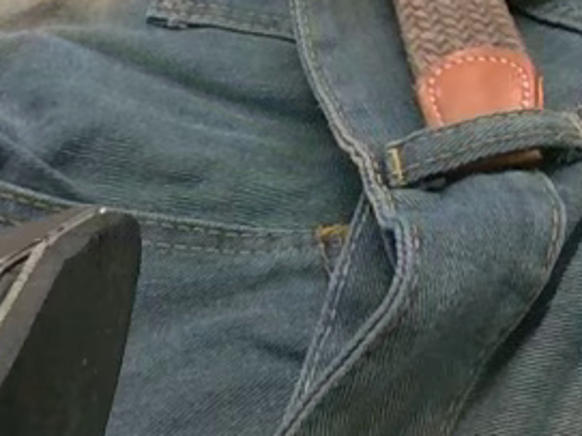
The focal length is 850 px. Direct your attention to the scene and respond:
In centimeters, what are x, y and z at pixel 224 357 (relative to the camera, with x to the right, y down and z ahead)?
(-1.6, 3.5, 21.5)

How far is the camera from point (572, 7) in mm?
265

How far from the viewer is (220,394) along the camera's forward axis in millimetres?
209

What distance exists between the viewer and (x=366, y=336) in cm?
17.8

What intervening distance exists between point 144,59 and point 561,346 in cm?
15.3

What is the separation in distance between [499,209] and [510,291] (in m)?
0.020

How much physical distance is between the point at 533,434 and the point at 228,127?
12.6cm

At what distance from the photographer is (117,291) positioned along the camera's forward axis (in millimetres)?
97

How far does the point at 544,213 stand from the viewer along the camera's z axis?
199 millimetres

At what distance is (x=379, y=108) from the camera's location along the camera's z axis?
9.25 inches

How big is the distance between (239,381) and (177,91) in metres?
0.097

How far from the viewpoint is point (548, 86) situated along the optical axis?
0.826 feet

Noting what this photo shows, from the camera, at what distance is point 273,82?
26.3 centimetres

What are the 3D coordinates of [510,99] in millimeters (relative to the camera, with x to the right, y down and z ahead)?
(58, -31, 218)

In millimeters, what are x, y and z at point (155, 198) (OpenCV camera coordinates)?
(-37, -5, 237)

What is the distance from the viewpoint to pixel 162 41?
0.888 ft

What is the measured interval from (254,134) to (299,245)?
0.136 feet
